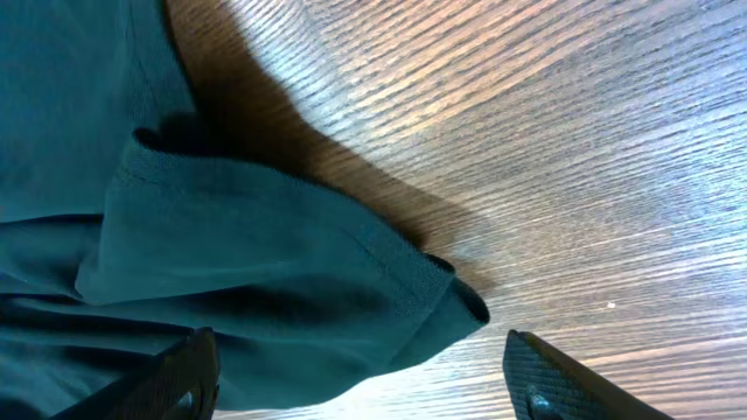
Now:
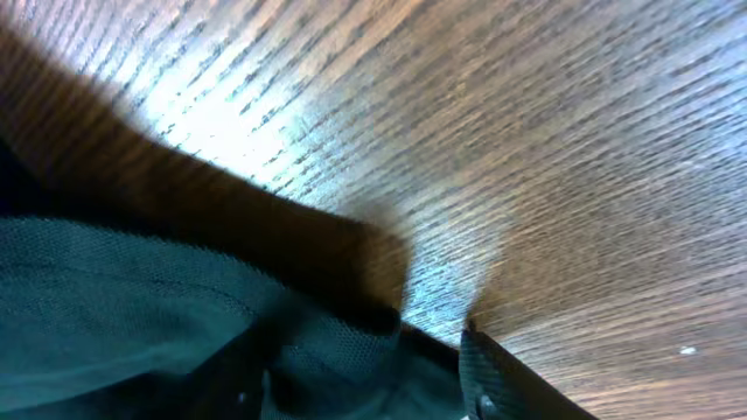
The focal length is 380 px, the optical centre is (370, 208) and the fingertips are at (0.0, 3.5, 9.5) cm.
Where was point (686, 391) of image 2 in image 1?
[608, 332]
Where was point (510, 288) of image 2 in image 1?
[517, 254]
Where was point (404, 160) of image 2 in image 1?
[475, 168]
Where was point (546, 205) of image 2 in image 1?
[548, 207]
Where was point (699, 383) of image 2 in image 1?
[616, 327]
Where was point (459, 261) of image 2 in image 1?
[490, 233]
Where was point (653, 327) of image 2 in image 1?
[595, 288]
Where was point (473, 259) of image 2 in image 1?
[499, 233]
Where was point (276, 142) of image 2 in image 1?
[399, 145]
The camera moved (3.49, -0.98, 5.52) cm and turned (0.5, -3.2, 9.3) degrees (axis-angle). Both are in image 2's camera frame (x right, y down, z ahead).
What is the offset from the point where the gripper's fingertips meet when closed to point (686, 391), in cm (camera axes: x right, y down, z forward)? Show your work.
Same point in image 1: (608, 332)
Lens distortion: small
With the camera's turn undone = (608, 332) rotated by (-0.5, 3.2, -9.3) degrees = (657, 297)
Shift in y = 297 - 391 = -94 px
Pixels from centre = 297 - 208 = 89 px
Depth = (focal length * move down - pixels from centre * move ahead) / shift = (380 * (-0.98) - 89 * 5.52) / (-94) = (-372.4 - 491.28) / (-94) = -863.68 / (-94) = 9.2 cm
Right of the camera ~ 7.8 cm
Down from the camera ~ 4.5 cm
From the fingertips = (right, down, depth) - fingertips = (7.8, 4.5, 9.2) - (0.0, 3.5, 9.5) = (7.8, 1.0, -0.3) cm
Between the fingers? no
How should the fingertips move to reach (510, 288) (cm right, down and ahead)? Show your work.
Same point in image 1: (517, 254)
Lens distortion: small
With the camera's turn undone = (517, 254) rotated by (-0.5, 3.2, -9.3) degrees = (548, 232)
Shift in y = 232 - 288 = -56 px
Pixels from centre = 232 - 208 = 24 px
Depth = (focal length * move down - pixels from centre * move ahead) / shift = (380 * (-0.98) - 24 * 5.52) / (-56) = (-372.4 - 132.48) / (-56) = -504.88 / (-56) = 9.0 cm
Right of the camera = (x - centre x) * depth / focal length = (510 - 370) * 9.0 / 380 = 3.3 cm
Down from the camera = (y - centre y) * depth / focal length = (288 - 208) * 9.0 / 380 = 1.9 cm
From the fingertips = (right, down, depth) - fingertips = (3.3, 1.9, 9.0) - (0.0, 3.5, 9.5) = (3.3, -1.6, -0.5) cm
Between the fingers? maybe
